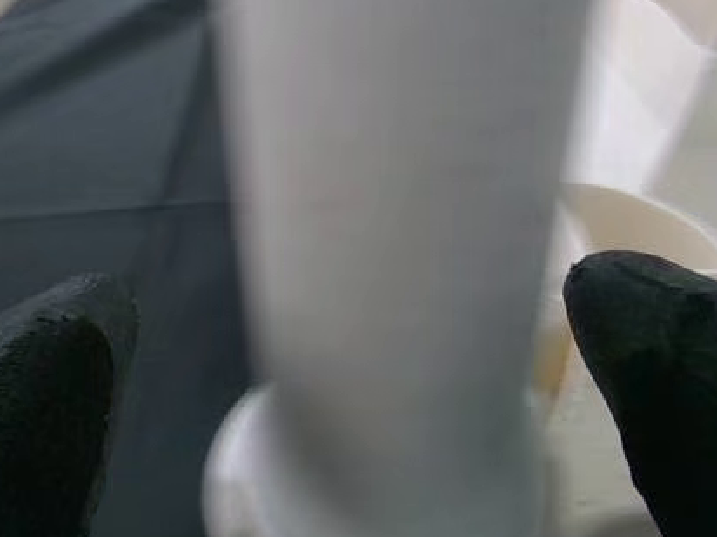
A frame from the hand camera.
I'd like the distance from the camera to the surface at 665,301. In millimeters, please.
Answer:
83 mm
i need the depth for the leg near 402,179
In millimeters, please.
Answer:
77 mm
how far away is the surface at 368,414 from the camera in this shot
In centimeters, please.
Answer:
9.5 cm
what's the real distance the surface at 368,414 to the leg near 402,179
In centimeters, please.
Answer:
3.4 cm
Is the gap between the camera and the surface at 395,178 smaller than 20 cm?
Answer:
yes
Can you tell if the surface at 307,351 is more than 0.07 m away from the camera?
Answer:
yes
